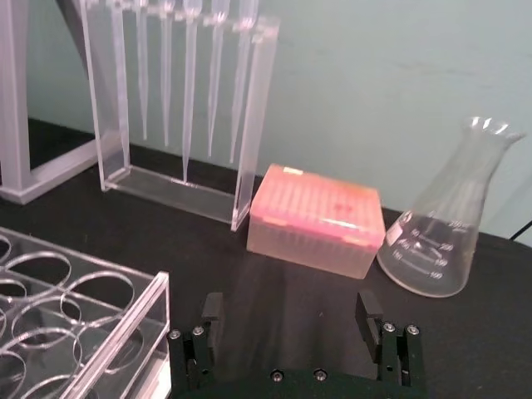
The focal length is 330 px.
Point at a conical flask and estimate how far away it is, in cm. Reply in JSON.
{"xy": [440, 237], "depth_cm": 26.9}
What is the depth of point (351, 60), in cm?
44.0
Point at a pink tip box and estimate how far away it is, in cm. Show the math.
Location: (317, 218)
Edge pixels: (251, 204), (383, 238)
Apparent size = √((383 - 251)² + (238 - 204)²) = 136 px
Physical size ≈ 11.8 cm
Depth = focal length × physical size / apparent size = 330 × 11.8 / 136 = 28.6 cm
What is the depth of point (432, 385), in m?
0.23
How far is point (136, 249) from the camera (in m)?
0.29
